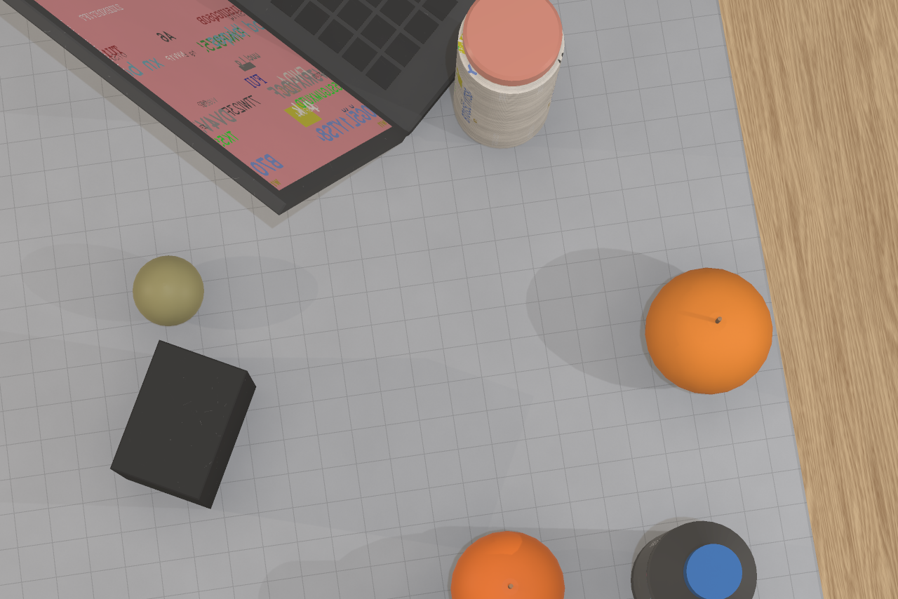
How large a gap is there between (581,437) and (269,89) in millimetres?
283

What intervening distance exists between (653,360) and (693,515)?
100 mm

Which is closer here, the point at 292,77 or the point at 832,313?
the point at 292,77

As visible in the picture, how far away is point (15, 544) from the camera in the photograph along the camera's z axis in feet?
4.023

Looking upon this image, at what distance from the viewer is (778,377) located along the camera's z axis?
1252 millimetres

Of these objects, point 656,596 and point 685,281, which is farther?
point 685,281

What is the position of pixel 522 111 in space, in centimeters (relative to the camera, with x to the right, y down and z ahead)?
(4.3, -10.9, 118.7)

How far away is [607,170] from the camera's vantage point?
50.11 inches

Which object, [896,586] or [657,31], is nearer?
[657,31]

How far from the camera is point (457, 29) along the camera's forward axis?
1274mm

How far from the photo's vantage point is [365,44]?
127.1 cm

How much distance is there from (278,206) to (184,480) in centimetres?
18.1

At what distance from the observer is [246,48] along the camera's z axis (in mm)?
1222

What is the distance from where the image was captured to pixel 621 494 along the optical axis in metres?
1.238

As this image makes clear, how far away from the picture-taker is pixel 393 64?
127.0 cm

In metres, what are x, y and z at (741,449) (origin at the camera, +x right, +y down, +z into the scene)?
(0.178, 0.092, 1.244)

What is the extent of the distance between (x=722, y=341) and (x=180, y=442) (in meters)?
0.319
